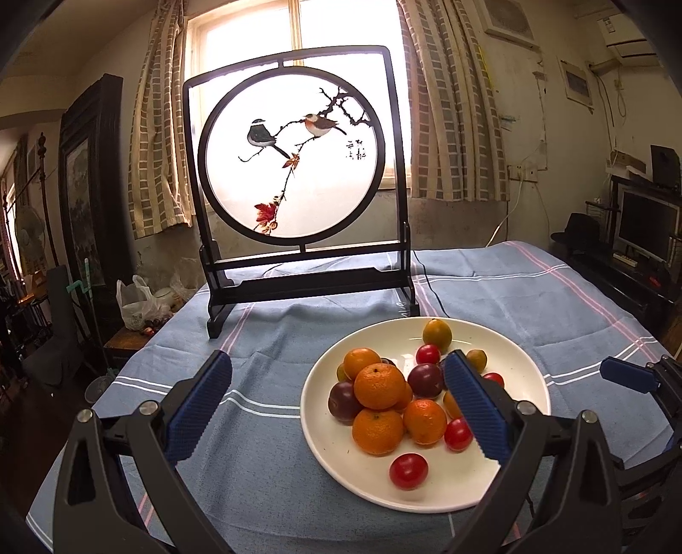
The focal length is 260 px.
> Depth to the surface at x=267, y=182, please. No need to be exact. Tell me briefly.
38 centimetres, roughly.
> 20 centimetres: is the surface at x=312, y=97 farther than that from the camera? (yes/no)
Yes
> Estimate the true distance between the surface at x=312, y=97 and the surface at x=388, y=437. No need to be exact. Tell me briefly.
The distance is about 45 centimetres.
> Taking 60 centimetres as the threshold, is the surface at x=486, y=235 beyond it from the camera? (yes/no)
Yes
